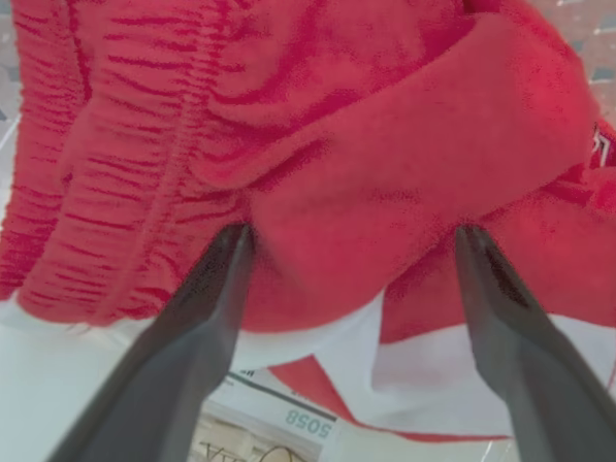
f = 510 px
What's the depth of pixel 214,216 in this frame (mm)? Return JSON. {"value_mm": 108}
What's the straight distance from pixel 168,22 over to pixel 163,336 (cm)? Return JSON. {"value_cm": 5.5}
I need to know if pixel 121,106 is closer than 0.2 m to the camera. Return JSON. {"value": true}
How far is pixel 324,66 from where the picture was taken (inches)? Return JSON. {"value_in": 3.8}
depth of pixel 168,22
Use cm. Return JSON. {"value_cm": 9.1}
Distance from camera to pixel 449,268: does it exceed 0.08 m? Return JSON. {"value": true}
